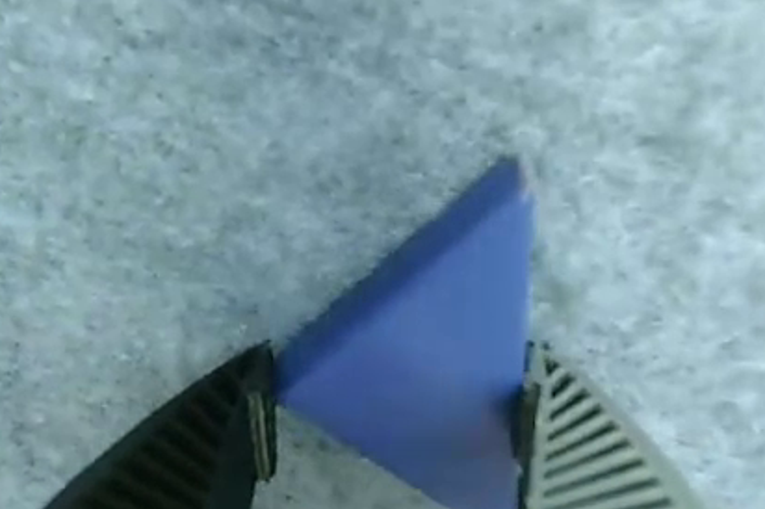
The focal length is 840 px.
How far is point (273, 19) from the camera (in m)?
0.086
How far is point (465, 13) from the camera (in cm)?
8.3
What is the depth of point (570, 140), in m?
0.090
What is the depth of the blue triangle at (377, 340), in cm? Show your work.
Actual span ≈ 2.9 cm
Edges: (297, 334), (523, 351)
Apparent span = √((523 − 297)² + (351 − 334)²) = 227 px
Distance = focal length × actual span ÷ apparent span = 840 × 2.9 ÷ 227 = 10.7 cm
